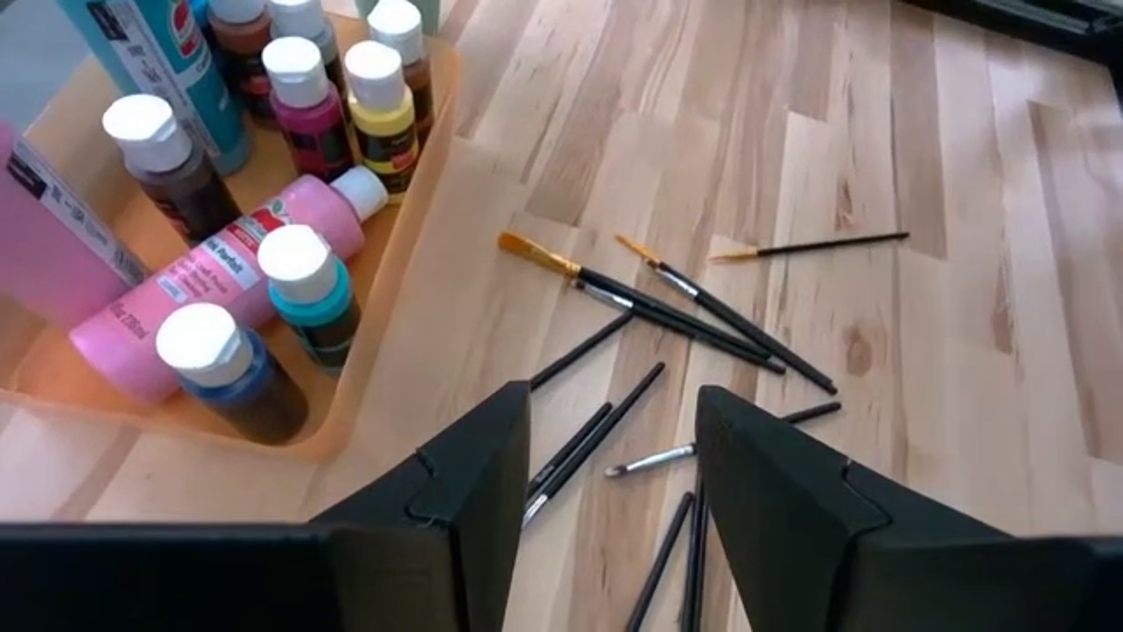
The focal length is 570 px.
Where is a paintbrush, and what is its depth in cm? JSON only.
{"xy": [676, 280], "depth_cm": 36.5}
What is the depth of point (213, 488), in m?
0.28
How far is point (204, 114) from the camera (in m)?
0.31
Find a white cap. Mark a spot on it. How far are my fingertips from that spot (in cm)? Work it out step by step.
Where the fingertips would meet: at (618, 420), depth ≈ 11.0 cm
White cap: at (137, 120), depth ≈ 24.3 cm
Forward = object depth - fingertip depth = 24.3 - 11.0 = 13.3 cm
Right of the fingertips ≈ -19.5 cm
Down from the fingertips ≈ -10.6 cm
Total distance = √(forward² + right² + down²) = √(13.3² + (-19.5)² + (-10.6)²) = 25.9 cm
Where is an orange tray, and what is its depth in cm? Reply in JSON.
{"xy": [53, 385], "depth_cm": 28.4}
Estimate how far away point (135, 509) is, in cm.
26.7
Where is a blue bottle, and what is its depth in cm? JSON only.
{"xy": [143, 34], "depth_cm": 25.8}
